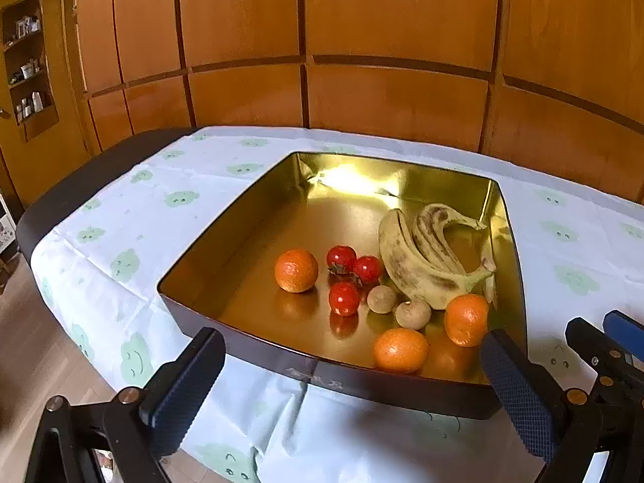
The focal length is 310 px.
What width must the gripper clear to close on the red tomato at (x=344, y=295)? 0.025 m.
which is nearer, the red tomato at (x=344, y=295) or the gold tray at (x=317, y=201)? The red tomato.
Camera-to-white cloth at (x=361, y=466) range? 0.160 m.
